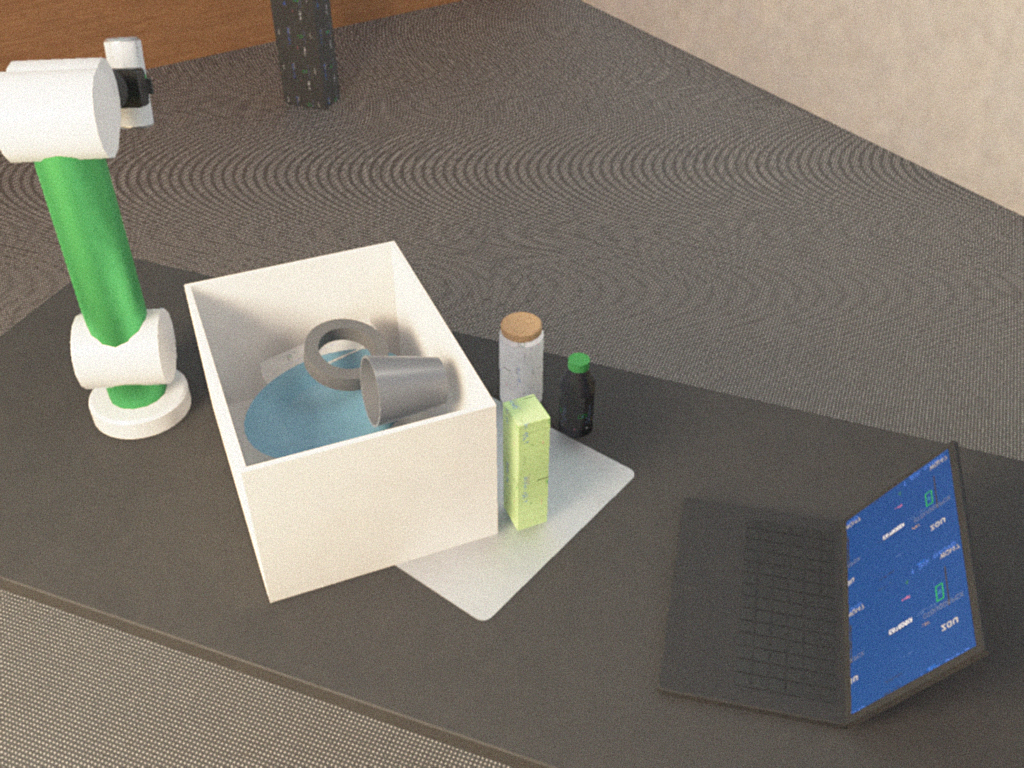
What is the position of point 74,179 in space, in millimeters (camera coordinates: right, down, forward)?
(-538, -251, 1277)

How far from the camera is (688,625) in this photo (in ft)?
4.047

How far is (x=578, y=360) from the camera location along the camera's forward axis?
144.5cm

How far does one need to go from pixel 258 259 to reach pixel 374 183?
58.1cm

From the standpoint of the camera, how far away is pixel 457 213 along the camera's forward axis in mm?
3448

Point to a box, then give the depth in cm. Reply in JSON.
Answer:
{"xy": [525, 461], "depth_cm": 129.1}

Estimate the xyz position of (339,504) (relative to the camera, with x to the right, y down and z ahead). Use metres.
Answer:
(-0.203, 0.142, 1.220)

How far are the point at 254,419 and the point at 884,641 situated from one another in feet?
2.700

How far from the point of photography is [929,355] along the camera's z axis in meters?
2.845

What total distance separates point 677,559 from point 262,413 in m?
0.578

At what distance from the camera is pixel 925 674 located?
106.3cm

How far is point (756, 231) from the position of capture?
3.357 m

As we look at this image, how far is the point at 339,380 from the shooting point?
1361mm

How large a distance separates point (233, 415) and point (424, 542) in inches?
16.02

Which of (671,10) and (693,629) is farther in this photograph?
(671,10)

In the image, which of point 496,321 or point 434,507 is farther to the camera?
point 496,321

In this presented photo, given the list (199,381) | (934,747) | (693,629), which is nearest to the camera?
(934,747)

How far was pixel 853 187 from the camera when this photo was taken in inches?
141.18
